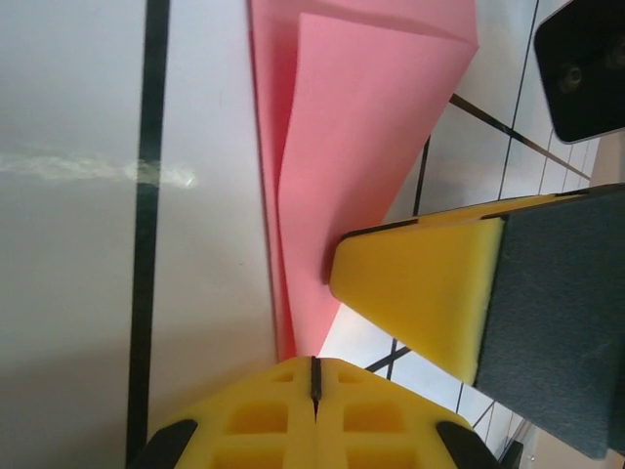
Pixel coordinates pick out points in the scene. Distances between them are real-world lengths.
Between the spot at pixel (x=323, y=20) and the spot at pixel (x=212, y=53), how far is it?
0.031 meters
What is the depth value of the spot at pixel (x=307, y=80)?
0.085 meters
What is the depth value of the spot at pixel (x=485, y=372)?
0.079 meters
